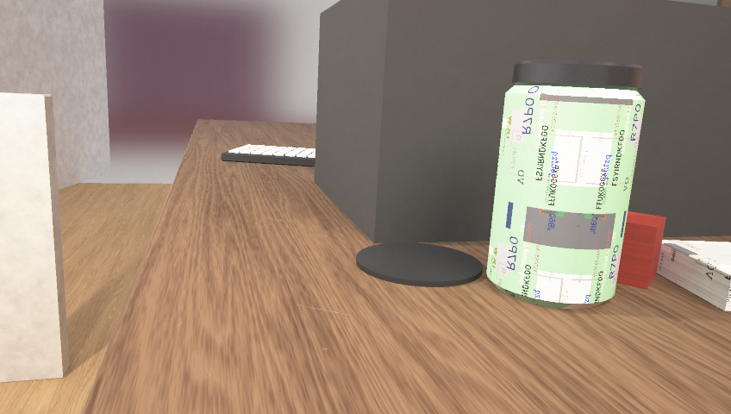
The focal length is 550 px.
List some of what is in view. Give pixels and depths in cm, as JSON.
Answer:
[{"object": "jar", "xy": [565, 180], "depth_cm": 32.1}, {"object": "coaster", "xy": [419, 265], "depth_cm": 39.9}]

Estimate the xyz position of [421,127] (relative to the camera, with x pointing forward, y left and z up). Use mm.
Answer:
(453, -46, 66)

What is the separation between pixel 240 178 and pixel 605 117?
536mm

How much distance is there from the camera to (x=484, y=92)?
46.1cm

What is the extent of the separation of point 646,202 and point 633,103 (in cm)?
24.9

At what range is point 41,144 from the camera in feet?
4.954

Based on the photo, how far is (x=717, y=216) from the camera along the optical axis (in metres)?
0.556

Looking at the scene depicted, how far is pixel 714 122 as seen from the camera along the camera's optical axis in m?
0.529

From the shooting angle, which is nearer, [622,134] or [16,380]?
[622,134]

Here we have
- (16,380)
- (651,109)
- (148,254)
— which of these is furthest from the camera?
(16,380)

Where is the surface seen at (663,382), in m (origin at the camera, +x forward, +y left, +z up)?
(0.257, -0.140, -0.083)

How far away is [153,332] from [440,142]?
0.907 feet

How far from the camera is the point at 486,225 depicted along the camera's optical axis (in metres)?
0.489

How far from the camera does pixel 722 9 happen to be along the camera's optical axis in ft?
1.653

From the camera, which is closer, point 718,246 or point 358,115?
point 718,246

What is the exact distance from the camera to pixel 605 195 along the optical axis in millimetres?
322

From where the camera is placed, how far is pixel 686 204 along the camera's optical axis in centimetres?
54.2

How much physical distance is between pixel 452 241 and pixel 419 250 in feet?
0.191
